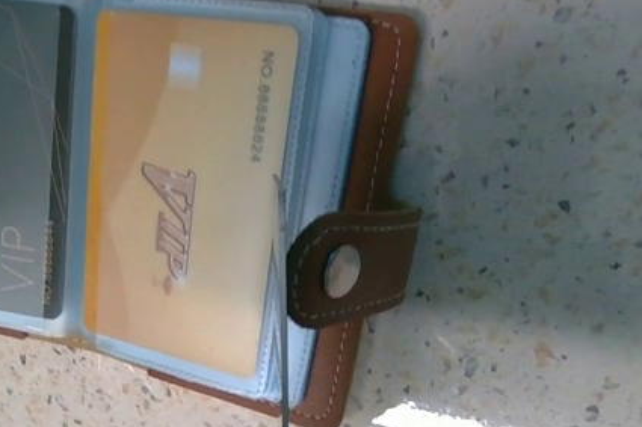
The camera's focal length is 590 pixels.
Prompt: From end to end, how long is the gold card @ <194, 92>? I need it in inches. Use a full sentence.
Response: Based on the photo, the length of the gold card @ <194, 92> is estimated at 3.3 in.

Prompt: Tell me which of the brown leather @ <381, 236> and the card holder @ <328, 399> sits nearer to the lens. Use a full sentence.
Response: Of the brown leather @ <381, 236> and the card holder @ <328, 399>, the lower depth value goes to the brown leather.

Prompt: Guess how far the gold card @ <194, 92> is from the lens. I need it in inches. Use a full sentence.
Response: From where the picture was taken, the gold card @ <194, 92> is about 5.5 in away.

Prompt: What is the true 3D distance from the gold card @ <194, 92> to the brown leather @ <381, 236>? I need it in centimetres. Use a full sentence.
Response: Measured point to point, the gold card @ <194, 92> and the brown leather @ <381, 236> are 5.7 cm apart.

